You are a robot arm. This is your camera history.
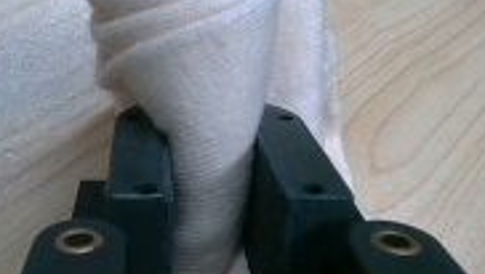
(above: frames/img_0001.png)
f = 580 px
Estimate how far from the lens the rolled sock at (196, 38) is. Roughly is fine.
It's roughly 3 inches from the lens.
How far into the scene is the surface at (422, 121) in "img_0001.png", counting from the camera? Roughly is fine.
Estimated at 7 inches.
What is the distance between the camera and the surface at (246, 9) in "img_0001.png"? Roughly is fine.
3 inches or so.
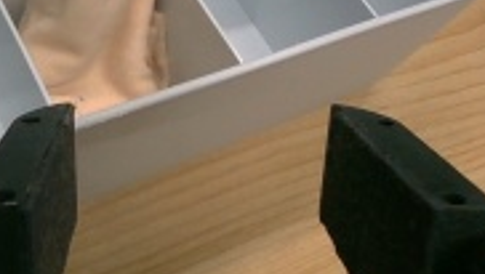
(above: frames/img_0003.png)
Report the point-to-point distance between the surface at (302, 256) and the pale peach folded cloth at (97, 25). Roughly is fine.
Approximately 4 inches.
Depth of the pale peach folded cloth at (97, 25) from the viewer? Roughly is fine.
That's 7 inches.
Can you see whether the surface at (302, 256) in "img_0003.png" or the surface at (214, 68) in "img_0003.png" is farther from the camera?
The surface at (302, 256) in "img_0003.png".
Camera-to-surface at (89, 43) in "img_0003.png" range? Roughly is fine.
Close to 7 inches.
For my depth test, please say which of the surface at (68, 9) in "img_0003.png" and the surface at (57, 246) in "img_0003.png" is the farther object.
I'd go with the surface at (68, 9) in "img_0003.png".
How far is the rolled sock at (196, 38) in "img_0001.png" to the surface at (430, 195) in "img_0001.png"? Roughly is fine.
Close to 4 inches.
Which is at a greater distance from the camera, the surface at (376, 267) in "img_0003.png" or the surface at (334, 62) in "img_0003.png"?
Probably the surface at (334, 62) in "img_0003.png".
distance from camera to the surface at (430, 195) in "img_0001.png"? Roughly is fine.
It's 6 inches away.
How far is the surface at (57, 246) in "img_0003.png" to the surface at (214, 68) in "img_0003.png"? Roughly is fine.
Around 5 inches.
